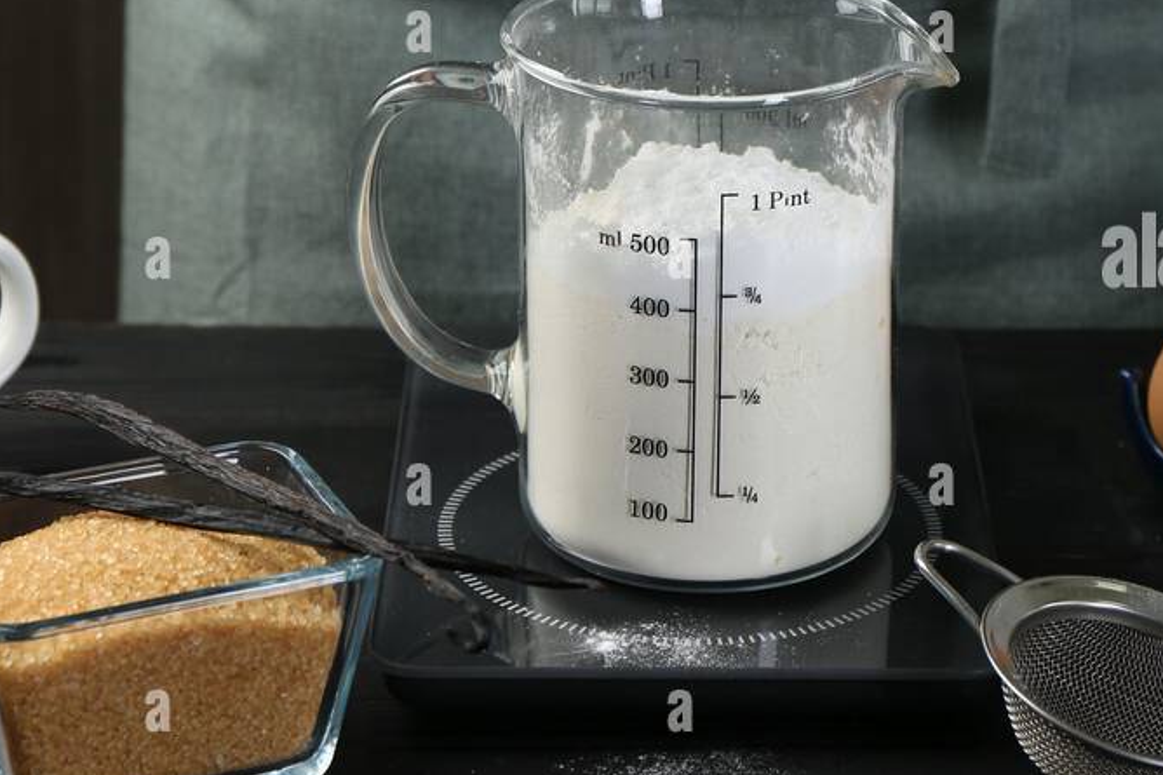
**Question:** Which one is less deep in the scene, point (x=1134, y=147) or the glass measuring jug? Answer in a sentence.
**Answer:** Measured from the camera, the closer of point (x=1134, y=147) and the glass measuring jug is the glass measuring jug.

**Question:** Depth estimate for the black kitchen scale, please. Answer in a sentence.
**Answer:** Measured from the camera, the black kitchen scale is 886mm away.

**Question:** Let me know the depth of point (x=380, y=753). Answer in a sentence.
**Answer:** The range from the camera to point (x=380, y=753) is 867mm.

**Question:** Point (x=1054, y=521) is less than 2000mm from camera, true? Reply YES or NO.
**Answer:** YES

**Question:** What's the 3D distance the black kitchen scale at (x=678, y=633) to point (x=1134, y=147)? Answer in a sentence.
**Answer:** The distance of the black kitchen scale at (x=678, y=633) from point (x=1134, y=147) is about 352mm.

**Question:** Depth of point (x=1162, y=652) from the viewer? Answer in a sentence.
**Answer:** The scene depth at point (x=1162, y=652) is 890mm.

